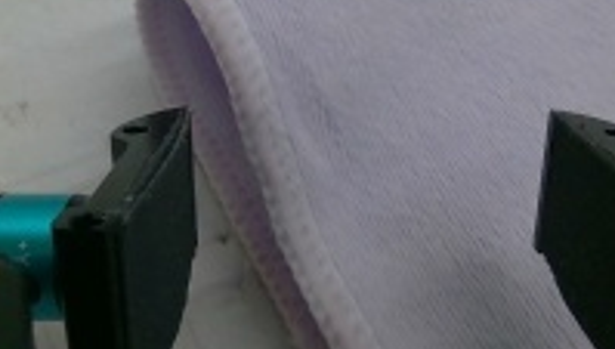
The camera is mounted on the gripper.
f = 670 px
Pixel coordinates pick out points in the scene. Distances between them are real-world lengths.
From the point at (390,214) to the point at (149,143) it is 0.048 m.
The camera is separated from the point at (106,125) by 0.123 m.
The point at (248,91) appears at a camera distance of 0.104 m.
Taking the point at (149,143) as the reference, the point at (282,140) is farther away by 0.023 m.
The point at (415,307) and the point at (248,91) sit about 0.046 m from each other.
